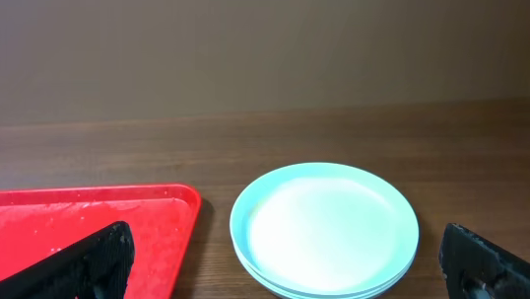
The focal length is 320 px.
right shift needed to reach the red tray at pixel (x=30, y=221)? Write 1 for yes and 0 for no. 0
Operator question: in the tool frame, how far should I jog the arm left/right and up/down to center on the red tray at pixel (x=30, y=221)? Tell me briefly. Go 0.303 metres left and 0.191 metres down.
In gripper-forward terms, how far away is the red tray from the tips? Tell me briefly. Something like 0.215 metres.
